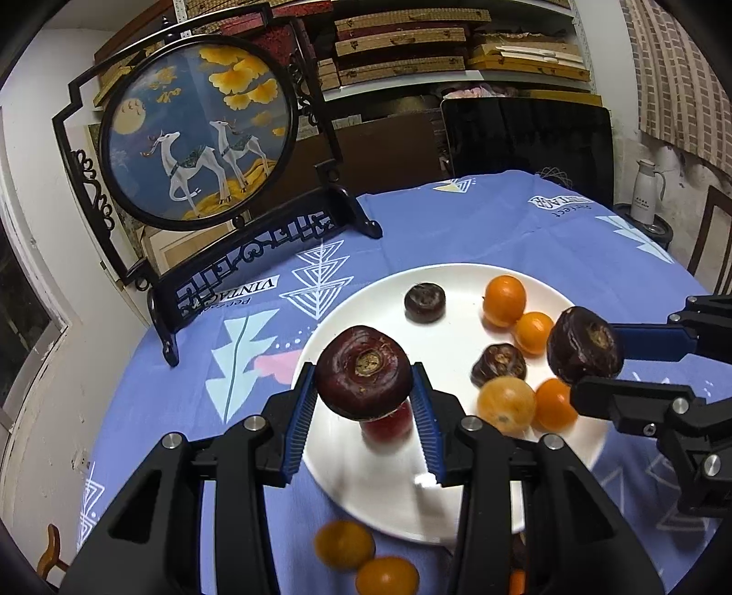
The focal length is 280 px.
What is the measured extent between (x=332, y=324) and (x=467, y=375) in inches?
5.14

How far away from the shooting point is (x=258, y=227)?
16.03 inches

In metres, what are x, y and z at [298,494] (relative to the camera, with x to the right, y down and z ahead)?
(-0.048, 0.146, 0.172)

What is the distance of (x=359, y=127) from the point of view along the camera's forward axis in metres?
0.963

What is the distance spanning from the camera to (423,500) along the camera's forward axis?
0.146 m

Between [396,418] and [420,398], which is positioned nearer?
[420,398]

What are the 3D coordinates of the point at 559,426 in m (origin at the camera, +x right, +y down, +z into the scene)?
(0.133, 0.085, 0.141)

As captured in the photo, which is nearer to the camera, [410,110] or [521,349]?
[521,349]

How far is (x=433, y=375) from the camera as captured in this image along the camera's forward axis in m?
0.224

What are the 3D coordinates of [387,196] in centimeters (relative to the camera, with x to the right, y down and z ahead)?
(5.5, -22.8, 58.5)

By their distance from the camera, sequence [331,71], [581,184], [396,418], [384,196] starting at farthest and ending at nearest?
[581,184] > [331,71] > [384,196] > [396,418]

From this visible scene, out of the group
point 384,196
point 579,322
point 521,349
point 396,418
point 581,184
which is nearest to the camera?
point 579,322

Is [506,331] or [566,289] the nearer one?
[506,331]

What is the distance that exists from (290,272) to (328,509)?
1.138 feet

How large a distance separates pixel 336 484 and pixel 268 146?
42.3 centimetres

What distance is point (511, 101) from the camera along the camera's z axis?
2.650 feet

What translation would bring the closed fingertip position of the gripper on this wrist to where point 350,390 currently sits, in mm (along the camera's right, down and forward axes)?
(-4, 0, -26)

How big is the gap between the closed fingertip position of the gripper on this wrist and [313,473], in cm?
8.3

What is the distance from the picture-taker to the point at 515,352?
19.3cm

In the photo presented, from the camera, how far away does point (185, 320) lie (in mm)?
389

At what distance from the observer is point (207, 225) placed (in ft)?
1.164

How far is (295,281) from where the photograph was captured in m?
0.408

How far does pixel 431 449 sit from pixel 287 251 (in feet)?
1.424

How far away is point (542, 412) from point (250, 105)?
1.593 ft

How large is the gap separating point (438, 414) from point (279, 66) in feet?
1.556

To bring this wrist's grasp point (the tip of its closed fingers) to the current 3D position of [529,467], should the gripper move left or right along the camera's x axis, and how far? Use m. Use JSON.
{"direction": "right", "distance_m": 0.048}

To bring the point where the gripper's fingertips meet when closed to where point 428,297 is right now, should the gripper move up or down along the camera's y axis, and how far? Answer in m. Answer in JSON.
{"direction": "up", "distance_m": 0.038}
